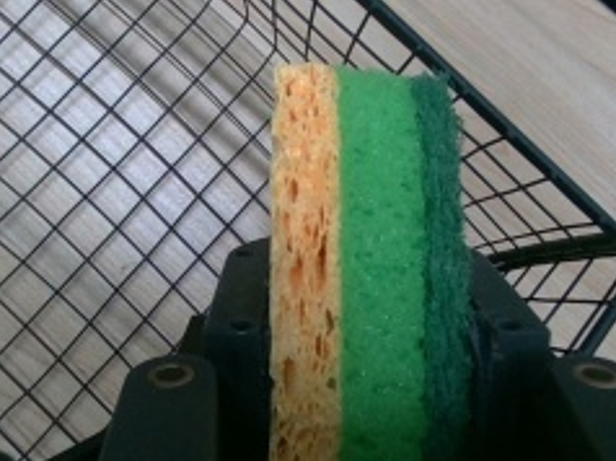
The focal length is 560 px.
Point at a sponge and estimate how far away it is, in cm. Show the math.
Position in the image: (368, 247)
Opposite edges: (273, 310), (464, 310)
Size in the image = 464 - 273 = 191 px
Physical size ≈ 2.5 cm
Depth = focal length * physical size / size in the image = 560 * 2.5 / 191 = 7.3 cm
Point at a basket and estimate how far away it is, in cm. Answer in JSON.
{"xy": [14, 86], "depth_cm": 17.4}
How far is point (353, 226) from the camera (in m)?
0.074
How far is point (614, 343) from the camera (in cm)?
19.2
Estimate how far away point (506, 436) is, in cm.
7.5
